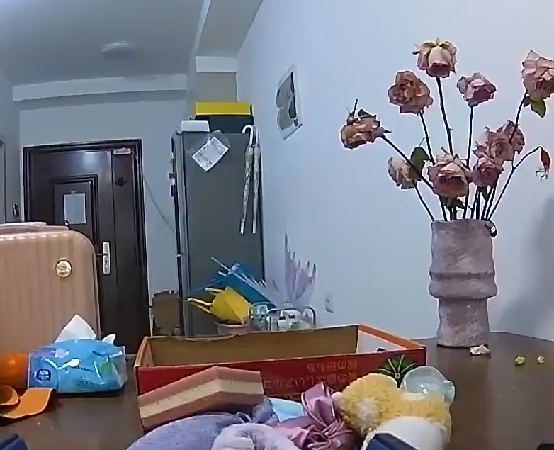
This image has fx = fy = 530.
depth of the spot at pixel <54, 59> (metres):
4.21
the spot at pixel <552, 225> depth (from camera) (metres):
1.01
the spot at pixel <94, 214> distance to camera (metres):
5.01
est. distance the spot at pixel <228, 375> to the spot at pixel <149, 358> (metres):
0.28
depth to the spot at pixel <228, 375> (metres):
0.45
farther of the spot at pixel <277, 288> and the spot at pixel <149, 358>:
spot at pixel <277, 288>
the spot at pixel <277, 288> to the spot at pixel <552, 225> straight line (metres):
2.35
depth of the spot at pixel <516, 246> (metres):
1.13
